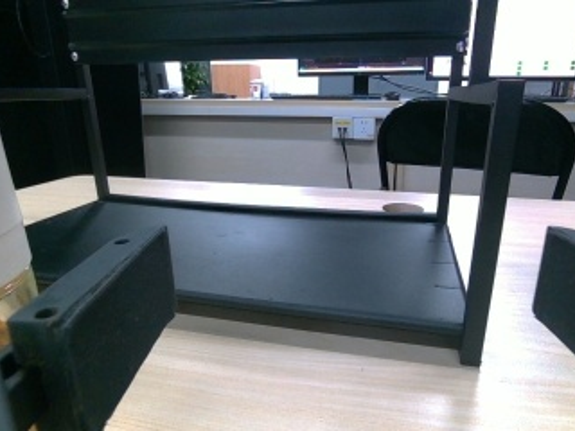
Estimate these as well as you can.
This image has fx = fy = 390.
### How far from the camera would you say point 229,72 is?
380.9 cm.

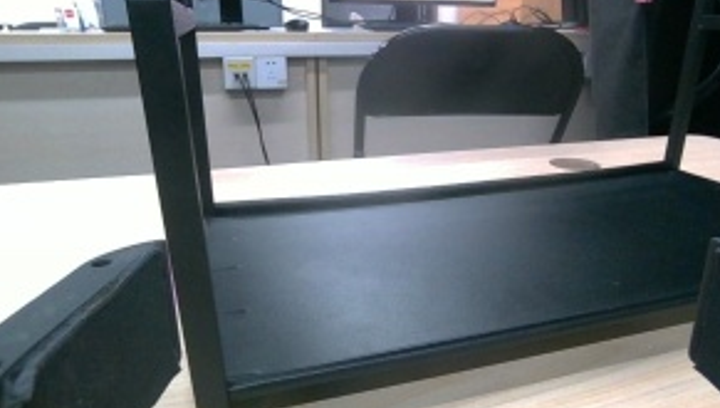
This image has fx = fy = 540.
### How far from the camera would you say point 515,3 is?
215.9 cm.

